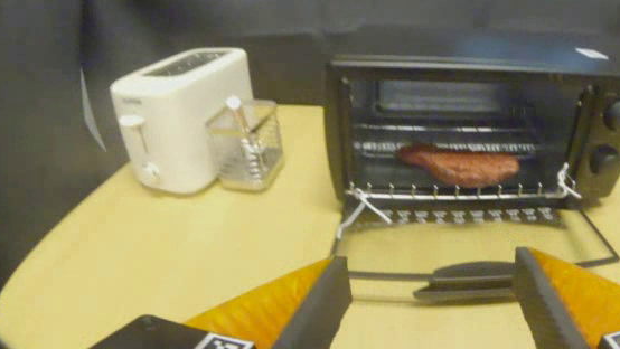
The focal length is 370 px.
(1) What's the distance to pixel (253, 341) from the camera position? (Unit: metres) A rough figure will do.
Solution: 0.10
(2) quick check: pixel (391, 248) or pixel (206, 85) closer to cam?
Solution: pixel (391, 248)
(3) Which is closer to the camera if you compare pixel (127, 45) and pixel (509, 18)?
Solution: pixel (509, 18)
